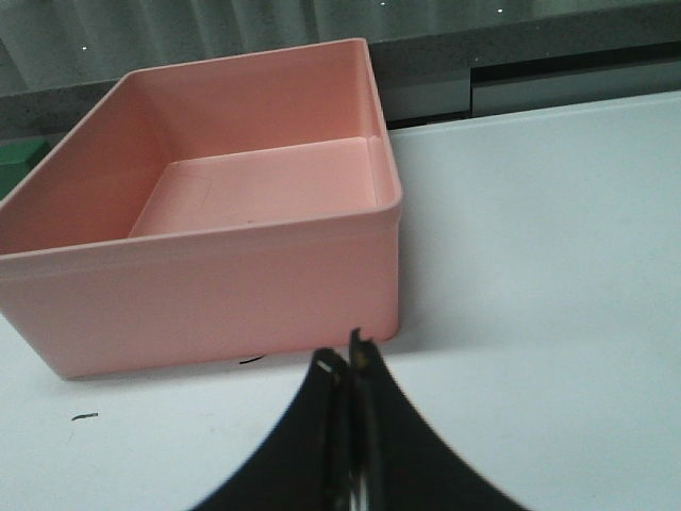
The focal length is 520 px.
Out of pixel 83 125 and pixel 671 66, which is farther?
pixel 671 66

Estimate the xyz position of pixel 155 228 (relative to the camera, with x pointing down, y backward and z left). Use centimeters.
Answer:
(-1.3, -47.2, 16.3)

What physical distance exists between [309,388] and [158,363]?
0.865 feet

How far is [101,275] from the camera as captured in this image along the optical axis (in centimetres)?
28.2

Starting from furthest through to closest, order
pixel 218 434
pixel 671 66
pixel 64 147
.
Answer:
pixel 671 66, pixel 64 147, pixel 218 434

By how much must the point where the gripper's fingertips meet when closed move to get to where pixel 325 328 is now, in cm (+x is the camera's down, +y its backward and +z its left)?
(1.9, -19.8, 1.0)

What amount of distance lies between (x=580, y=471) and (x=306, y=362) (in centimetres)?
15.6

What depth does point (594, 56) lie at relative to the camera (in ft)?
1.798

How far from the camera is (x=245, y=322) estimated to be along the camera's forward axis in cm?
30.8

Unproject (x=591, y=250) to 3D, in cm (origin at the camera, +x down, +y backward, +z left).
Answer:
(0.5, -37.2, -17.9)

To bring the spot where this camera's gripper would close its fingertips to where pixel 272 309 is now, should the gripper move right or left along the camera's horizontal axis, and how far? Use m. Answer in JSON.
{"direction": "left", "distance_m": 0.040}

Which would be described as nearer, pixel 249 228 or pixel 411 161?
pixel 249 228

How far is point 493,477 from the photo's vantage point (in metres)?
0.251

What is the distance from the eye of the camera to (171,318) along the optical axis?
0.304 metres

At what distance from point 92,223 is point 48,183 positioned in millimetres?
52

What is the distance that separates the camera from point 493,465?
0.838ft

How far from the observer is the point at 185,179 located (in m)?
0.540

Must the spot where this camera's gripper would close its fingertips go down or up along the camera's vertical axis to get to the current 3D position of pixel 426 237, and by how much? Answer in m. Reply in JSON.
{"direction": "up", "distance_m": 0.036}

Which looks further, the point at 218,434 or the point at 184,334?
the point at 184,334

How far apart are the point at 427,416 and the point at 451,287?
10.5 cm

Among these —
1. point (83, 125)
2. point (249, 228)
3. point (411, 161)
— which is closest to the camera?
point (249, 228)

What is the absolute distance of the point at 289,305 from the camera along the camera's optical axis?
300mm

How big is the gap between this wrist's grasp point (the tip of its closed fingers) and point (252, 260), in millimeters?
171

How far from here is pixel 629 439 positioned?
257 millimetres

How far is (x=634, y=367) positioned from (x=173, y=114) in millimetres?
465

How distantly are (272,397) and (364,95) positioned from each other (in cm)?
32.9

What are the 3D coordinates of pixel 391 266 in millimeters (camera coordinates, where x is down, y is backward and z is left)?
(13, -287, -30)
